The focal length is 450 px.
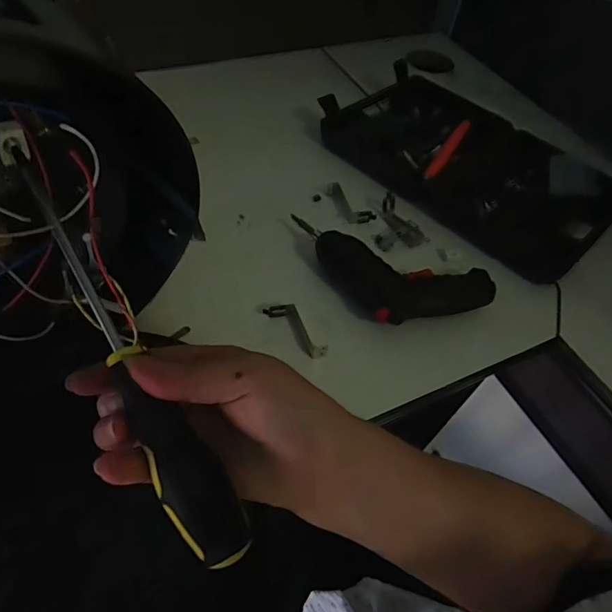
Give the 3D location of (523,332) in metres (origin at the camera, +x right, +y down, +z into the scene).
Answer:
(0.205, 0.026, 0.433)

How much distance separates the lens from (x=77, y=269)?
0.718 ft

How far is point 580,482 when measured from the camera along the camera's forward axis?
511 mm

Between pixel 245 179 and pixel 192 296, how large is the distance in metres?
0.19

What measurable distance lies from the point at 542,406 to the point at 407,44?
0.65m

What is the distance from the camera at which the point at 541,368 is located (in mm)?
491

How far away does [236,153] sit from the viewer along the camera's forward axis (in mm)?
581

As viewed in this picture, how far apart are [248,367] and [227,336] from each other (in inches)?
8.07

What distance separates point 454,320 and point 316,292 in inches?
5.43

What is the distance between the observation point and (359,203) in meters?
0.54

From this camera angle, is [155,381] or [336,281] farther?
[336,281]

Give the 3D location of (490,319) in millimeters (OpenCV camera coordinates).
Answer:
(178, 14, 443)

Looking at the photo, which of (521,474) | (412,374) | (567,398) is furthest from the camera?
(521,474)

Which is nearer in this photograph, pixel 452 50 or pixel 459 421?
pixel 459 421

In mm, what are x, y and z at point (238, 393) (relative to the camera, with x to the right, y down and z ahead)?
(-31, 40, 204)

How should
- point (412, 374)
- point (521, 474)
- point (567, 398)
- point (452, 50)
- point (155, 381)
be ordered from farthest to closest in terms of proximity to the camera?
1. point (452, 50)
2. point (521, 474)
3. point (567, 398)
4. point (412, 374)
5. point (155, 381)

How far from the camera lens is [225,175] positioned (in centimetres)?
54.6

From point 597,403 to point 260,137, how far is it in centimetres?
48.7

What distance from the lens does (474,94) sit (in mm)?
759

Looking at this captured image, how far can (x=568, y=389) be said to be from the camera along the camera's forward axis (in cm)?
45.6

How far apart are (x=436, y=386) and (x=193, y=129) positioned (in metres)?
0.44

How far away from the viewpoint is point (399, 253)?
0.50 metres

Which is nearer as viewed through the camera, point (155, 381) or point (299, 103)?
point (155, 381)
